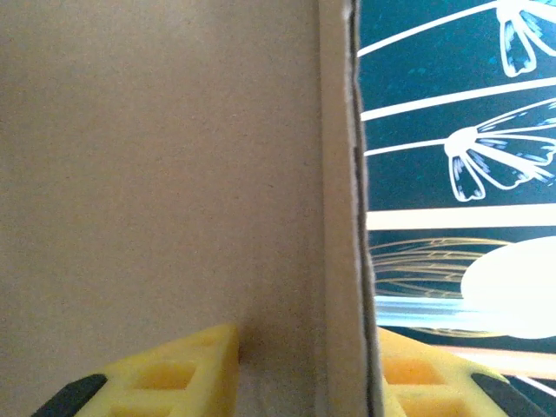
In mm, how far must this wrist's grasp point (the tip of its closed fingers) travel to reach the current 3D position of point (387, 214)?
457

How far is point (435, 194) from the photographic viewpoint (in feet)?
1.551

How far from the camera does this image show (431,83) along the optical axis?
1.197ft

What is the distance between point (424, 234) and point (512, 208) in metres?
0.123

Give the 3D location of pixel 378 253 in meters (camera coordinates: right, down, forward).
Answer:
(0.174, 0.071, 0.592)

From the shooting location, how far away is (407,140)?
0.420 m

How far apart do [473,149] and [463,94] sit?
7.9 cm

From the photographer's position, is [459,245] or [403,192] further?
[459,245]

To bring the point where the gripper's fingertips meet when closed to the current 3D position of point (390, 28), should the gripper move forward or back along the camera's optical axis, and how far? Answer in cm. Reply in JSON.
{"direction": "forward", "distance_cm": 24.0}

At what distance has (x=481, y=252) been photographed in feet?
1.775

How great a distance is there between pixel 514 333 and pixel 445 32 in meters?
0.556

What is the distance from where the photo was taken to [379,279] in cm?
65.1

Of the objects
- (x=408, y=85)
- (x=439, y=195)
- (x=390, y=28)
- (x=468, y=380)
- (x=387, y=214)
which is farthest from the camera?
(x=387, y=214)

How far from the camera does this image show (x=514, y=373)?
577 millimetres

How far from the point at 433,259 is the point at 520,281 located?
0.503 feet

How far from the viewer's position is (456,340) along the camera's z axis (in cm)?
63.6

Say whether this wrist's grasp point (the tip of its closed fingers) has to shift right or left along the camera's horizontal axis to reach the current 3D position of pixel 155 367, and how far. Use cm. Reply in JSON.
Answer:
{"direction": "left", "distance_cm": 2.7}

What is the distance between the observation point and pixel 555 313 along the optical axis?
24.03 inches

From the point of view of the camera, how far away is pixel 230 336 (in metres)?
0.082

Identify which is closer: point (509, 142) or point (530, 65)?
point (530, 65)

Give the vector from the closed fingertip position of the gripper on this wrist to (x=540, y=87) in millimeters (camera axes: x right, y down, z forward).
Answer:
(266, -162, 253)

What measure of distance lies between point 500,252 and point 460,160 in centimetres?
20.6

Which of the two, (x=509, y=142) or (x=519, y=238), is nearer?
(x=509, y=142)

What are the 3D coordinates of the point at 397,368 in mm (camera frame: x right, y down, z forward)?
(25, 33, 71)

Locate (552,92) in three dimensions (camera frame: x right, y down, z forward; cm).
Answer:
(28.1, -12.2, 34.8)

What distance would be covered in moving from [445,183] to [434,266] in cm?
19.2

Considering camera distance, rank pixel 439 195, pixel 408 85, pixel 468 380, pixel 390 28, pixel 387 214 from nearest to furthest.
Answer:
pixel 468 380, pixel 390 28, pixel 408 85, pixel 439 195, pixel 387 214
